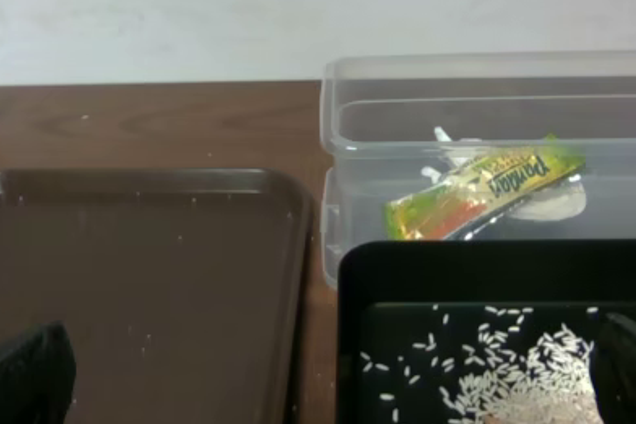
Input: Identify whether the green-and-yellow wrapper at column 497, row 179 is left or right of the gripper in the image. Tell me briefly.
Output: Right.
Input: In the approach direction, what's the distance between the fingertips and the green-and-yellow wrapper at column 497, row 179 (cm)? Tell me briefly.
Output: About 24.4 centimetres along the axis.
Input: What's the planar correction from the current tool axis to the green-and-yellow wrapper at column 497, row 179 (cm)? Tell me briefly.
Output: You'd move 11.5 centimetres to the right and 7.9 centimetres down.
